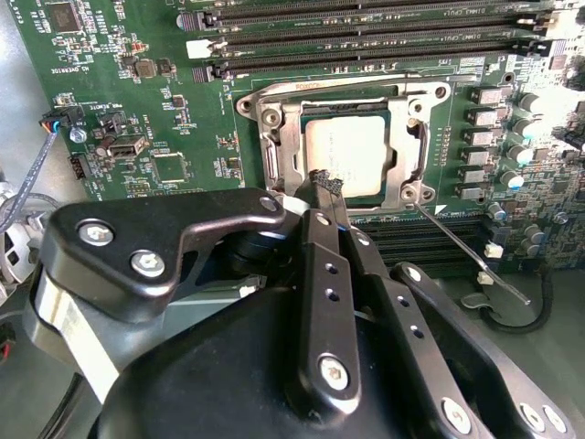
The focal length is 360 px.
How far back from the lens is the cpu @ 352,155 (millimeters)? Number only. 180
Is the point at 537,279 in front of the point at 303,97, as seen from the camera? nope
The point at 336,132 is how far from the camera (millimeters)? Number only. 174
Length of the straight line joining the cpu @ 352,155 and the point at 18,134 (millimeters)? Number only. 183
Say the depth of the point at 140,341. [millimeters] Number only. 69
